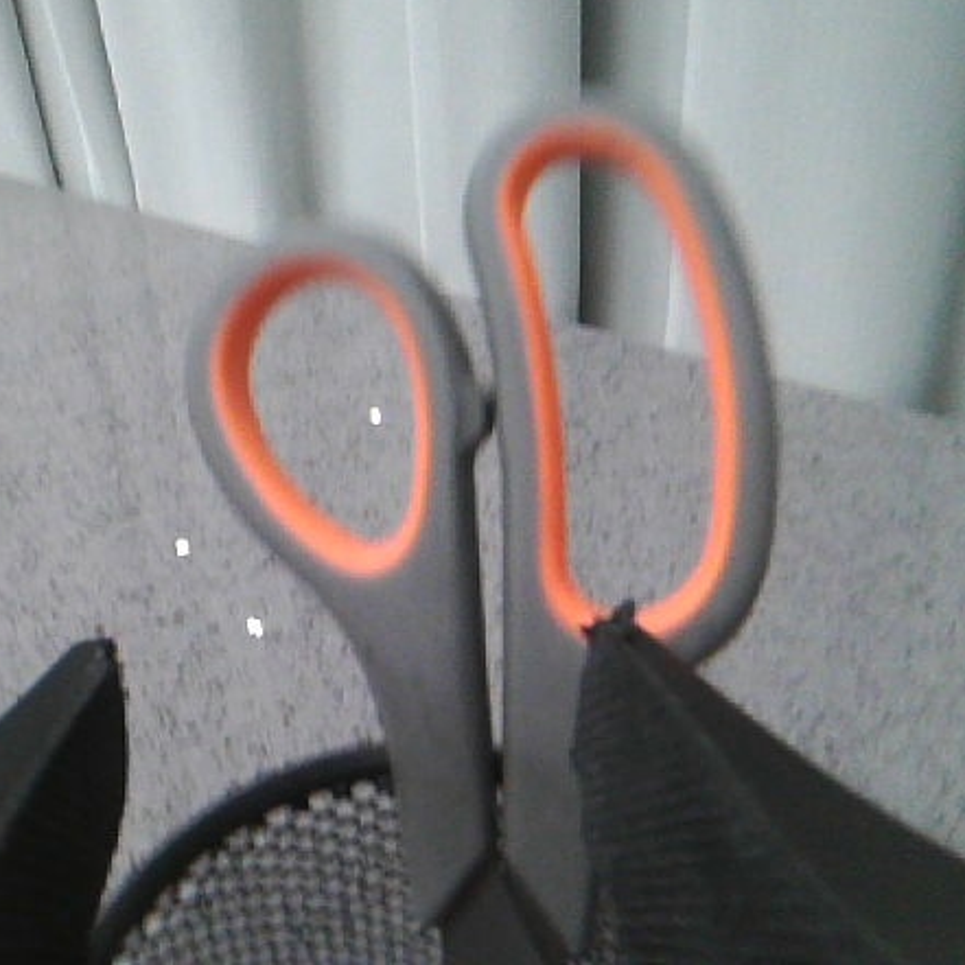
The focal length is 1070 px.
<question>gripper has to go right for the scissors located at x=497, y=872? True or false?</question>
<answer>True.</answer>
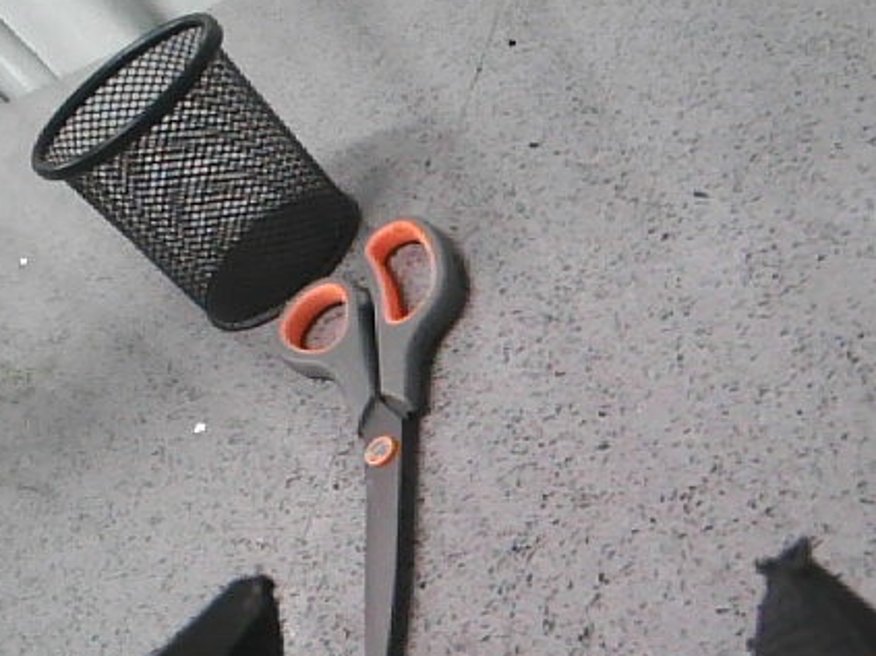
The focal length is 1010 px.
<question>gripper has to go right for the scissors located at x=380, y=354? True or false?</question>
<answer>False.</answer>
